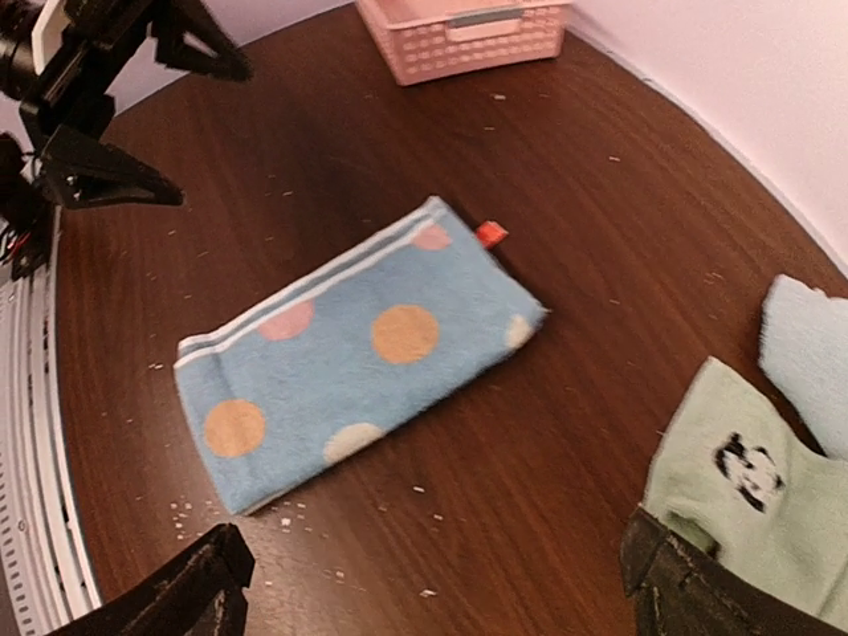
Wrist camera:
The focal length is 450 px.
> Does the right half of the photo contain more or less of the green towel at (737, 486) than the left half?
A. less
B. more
B
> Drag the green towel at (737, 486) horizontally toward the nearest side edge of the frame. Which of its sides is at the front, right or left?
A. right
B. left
A
